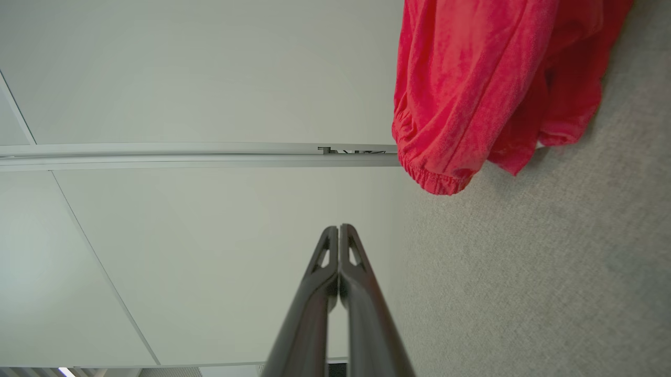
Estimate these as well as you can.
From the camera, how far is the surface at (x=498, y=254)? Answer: 18.4 centimetres
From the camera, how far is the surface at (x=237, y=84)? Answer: 54.4 centimetres
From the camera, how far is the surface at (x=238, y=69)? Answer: 53.4 centimetres
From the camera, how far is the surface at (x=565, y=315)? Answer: 13.2 centimetres
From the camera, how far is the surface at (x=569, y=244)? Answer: 13.1 centimetres
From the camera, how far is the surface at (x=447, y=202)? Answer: 26.6 centimetres
